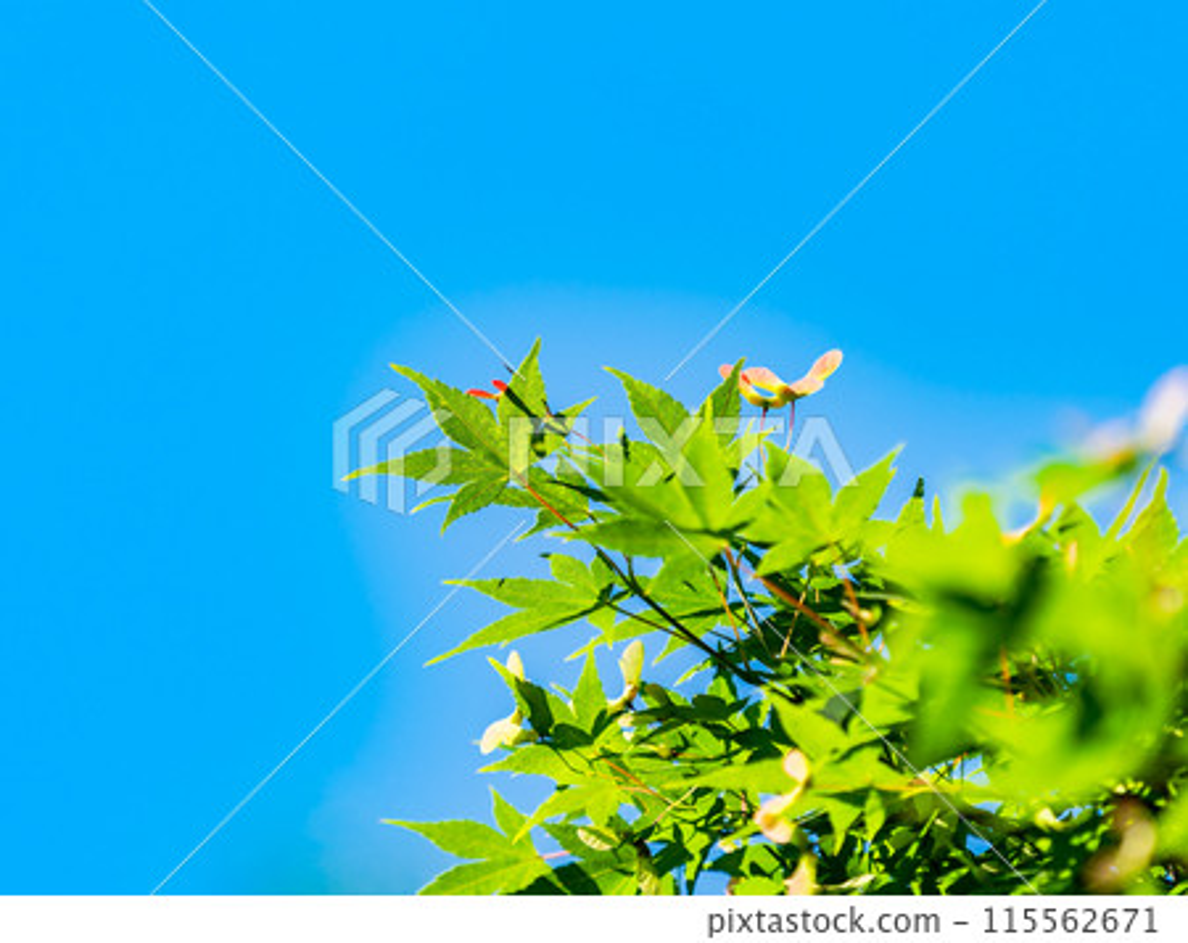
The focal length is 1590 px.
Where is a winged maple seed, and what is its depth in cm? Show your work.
Location: (777, 389)
Edge pixels: (740, 392), (835, 371)
Size in pixels = sqrt((835 - 740)**2 + (392 - 371)**2) = 97 px
Physical size ~ 2.4 cm
Depth = focal length * physical size / size in pixels = 1590 * 2.4 / 97 = 39.3 cm
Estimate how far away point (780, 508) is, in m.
0.32
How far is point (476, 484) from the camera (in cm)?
38.5
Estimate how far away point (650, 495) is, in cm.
31.3
